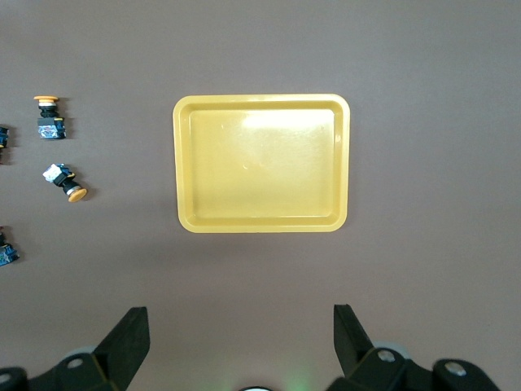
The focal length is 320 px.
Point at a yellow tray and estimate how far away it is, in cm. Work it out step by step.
Position in the image: (263, 159)
Edges: (176, 164), (348, 162)
Apparent size = sqrt((348 - 176)^2 + (164 - 162)^2) = 172 px
Physical size: about 32.9 cm
Distance = focal length * physical size / apparent size = 320 * 32.9 / 172 = 61.2 cm
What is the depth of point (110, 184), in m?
0.644
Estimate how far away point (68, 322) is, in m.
0.697
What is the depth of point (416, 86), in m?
0.598
